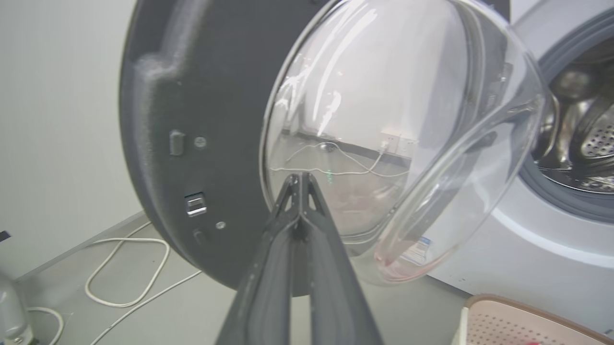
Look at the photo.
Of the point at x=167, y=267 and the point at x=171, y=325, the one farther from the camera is the point at x=167, y=267.
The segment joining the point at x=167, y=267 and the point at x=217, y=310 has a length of 22.8 centimetres.
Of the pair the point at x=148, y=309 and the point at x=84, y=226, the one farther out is the point at x=84, y=226.
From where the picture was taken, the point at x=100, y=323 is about 55.2 centimetres away.
